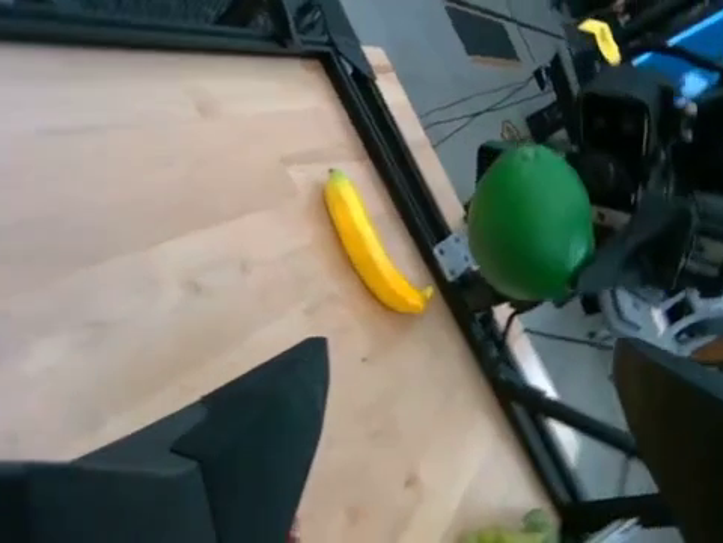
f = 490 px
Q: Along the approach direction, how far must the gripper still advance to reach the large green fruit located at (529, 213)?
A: 13.6 centimeters
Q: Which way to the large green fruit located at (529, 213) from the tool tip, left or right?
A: right
